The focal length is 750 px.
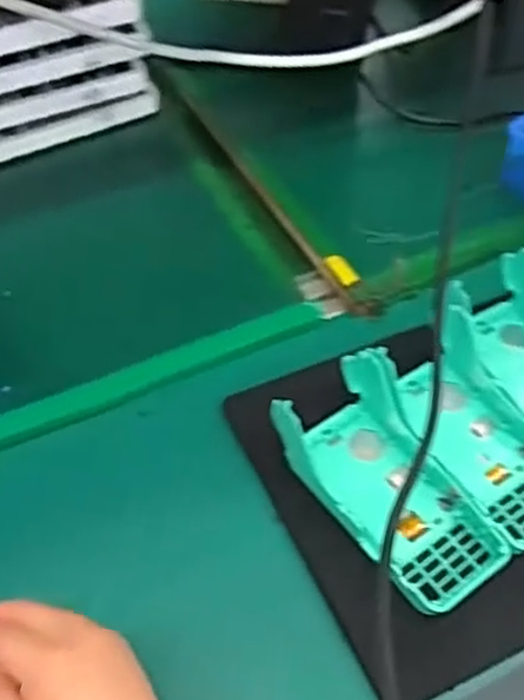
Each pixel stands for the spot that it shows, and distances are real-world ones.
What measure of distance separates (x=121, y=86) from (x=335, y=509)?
16.93 inches

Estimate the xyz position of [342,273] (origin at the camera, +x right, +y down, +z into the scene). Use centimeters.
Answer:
(6.6, -5.9, 62.8)

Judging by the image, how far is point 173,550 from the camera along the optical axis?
0.497 meters

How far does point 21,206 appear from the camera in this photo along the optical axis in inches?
27.24

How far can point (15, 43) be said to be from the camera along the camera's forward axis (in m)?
0.627

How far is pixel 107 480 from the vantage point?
1.689ft

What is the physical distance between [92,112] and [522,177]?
1.258 ft

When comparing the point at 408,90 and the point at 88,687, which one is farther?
the point at 408,90

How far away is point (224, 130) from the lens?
2.569 ft

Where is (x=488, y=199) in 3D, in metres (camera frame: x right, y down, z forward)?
(0.201, -0.129, 0.685)

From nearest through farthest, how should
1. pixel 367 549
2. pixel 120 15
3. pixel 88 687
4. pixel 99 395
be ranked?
pixel 88 687
pixel 367 549
pixel 99 395
pixel 120 15

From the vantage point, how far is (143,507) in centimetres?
50.9

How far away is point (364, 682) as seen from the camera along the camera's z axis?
0.449 metres

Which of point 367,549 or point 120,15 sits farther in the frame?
point 120,15

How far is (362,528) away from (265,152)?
42.6 centimetres

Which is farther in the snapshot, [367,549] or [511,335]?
[511,335]

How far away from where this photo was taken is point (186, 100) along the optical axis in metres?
0.775

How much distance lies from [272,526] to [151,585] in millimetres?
92

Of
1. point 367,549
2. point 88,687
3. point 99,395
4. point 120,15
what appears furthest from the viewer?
point 120,15

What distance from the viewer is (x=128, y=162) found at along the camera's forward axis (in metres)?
0.715

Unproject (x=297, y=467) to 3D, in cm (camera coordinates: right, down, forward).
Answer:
(2.4, 8.1, 49.6)

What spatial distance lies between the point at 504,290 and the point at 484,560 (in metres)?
0.234

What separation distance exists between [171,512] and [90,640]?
0.144 metres
